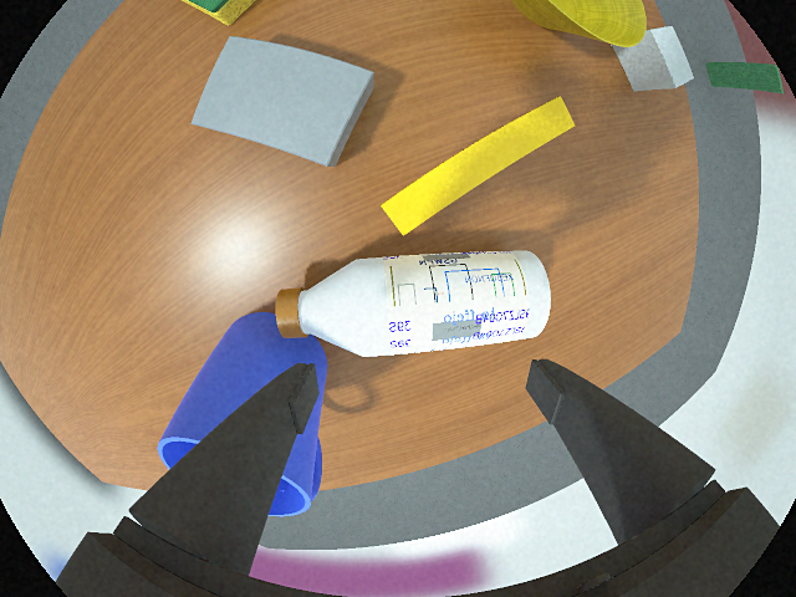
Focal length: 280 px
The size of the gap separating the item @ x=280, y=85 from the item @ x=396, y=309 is 2.1 inches.
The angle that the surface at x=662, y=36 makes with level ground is 1 deg.
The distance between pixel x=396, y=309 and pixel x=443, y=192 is 3.2 inches.
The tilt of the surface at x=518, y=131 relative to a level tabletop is 0 deg.
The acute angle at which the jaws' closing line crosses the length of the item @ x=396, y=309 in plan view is 2 deg.
